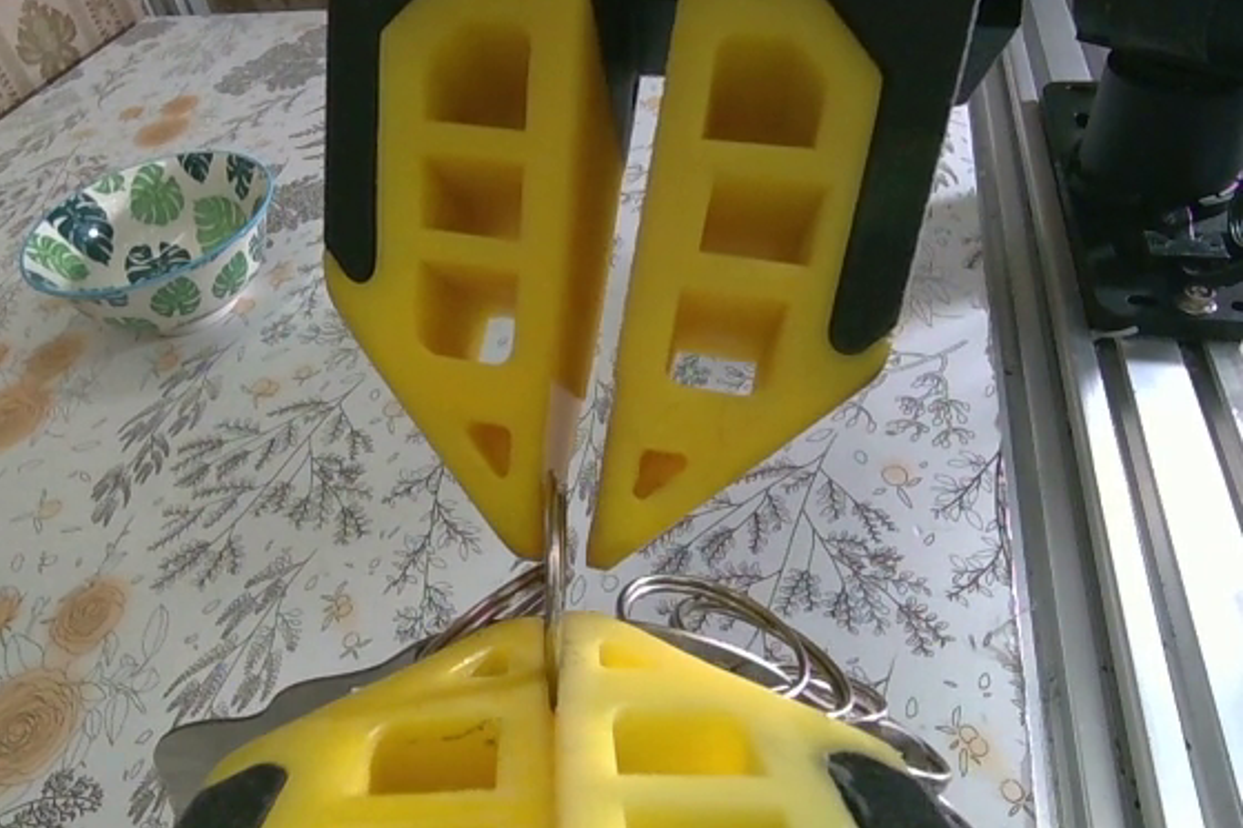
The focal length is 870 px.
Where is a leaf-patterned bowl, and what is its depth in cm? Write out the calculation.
Location: (156, 249)
Opposite edges: (25, 241), (263, 241)
Size in the image = 263 - 25 = 238 px
Real size: about 12.0 cm
Depth = focal length * real size / size in the image = 870 * 12.0 / 238 = 43.9 cm
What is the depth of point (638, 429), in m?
0.088
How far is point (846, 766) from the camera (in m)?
0.062
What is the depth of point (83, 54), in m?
0.772
